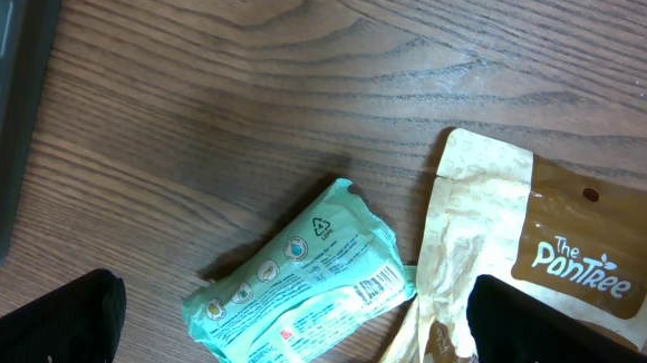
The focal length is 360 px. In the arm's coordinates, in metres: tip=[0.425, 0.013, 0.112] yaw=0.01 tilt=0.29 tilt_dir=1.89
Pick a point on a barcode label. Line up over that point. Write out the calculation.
Barcode label: pixel (380, 286)
Where the gripper would land: (309, 185)
Error right in the image ≈ 0.041 m
Error up in the image ≈ -0.051 m
Image right, in the arm's axes = (cos(yaw), sin(yaw)) = (cos(0.01), sin(0.01)) = (1.000, 0.010)
Image up, in the arm's axes = (-sin(yaw), cos(yaw)) = (-0.010, 1.000)
Move = error right · image right + error up · image up = 0.041 · (1.000, 0.010) + (-0.051) · (-0.010, 1.000) = (0.042, -0.051) m
New position = tip + move = (0.425, 0.013) + (0.042, -0.051) = (0.467, -0.038) m
Length of the move = √(0.042² + (-0.051)²) = 0.066 m
Already lined up (within 0.02 m)? 0.066 ≥ 0.02, so no
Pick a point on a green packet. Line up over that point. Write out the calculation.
Green packet: pixel (326, 277)
Where the gripper would land: (309, 185)
Error right in the image ≈ 0.012 m
Error up in the image ≈ -0.045 m
Image right, in the arm's axes = (cos(yaw), sin(yaw)) = (cos(0.01), sin(0.01)) = (1.000, 0.010)
Image up, in the arm's axes = (-sin(yaw), cos(yaw)) = (-0.010, 1.000)
Move = error right · image right + error up · image up = 0.012 · (1.000, 0.010) + (-0.045) · (-0.010, 1.000) = (0.012, -0.045) m
New position = tip + move = (0.425, 0.013) + (0.012, -0.045) = (0.437, -0.032) m
Length of the move = √(0.012² + (-0.045)²) = 0.047 m
Already lined up (within 0.02 m)? 0.047 ≥ 0.02, so no
